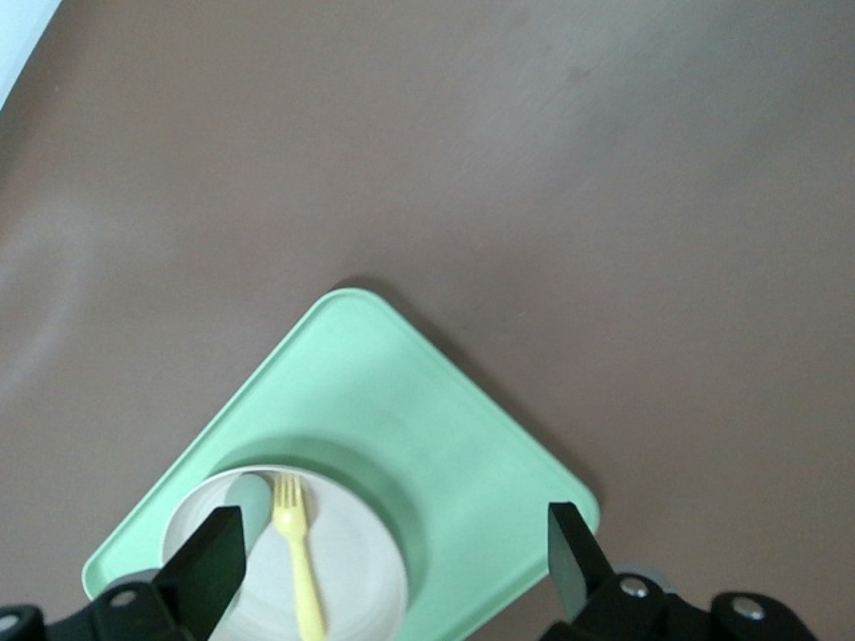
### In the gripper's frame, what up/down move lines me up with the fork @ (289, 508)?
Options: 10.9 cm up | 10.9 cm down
10.9 cm down

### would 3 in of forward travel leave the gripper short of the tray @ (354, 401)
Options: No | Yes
Yes

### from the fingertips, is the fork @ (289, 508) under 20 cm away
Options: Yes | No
No

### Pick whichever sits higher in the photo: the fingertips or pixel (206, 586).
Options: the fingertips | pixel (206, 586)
the fingertips

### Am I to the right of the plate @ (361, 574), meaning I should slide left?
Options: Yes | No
Yes

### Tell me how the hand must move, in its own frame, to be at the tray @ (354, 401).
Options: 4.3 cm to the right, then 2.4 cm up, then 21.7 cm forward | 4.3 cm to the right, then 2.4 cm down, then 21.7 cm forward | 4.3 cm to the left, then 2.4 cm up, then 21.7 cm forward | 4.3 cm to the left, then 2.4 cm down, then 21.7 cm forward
4.3 cm to the left, then 2.4 cm down, then 21.7 cm forward

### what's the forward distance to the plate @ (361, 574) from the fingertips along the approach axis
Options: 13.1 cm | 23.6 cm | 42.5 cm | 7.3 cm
23.6 cm

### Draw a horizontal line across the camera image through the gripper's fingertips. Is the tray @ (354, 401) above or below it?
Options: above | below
above

